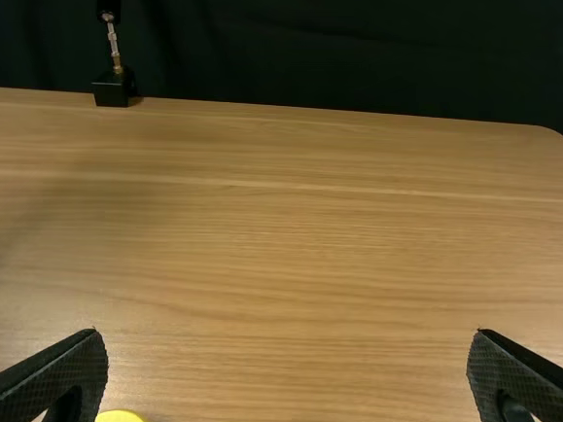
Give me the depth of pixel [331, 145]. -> That's 50.3 cm.
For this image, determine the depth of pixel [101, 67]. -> Approximately 68.5 cm.
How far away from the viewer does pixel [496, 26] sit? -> Its depth is about 60.2 cm.
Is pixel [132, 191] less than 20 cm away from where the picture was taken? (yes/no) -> No
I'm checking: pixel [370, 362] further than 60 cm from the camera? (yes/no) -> No
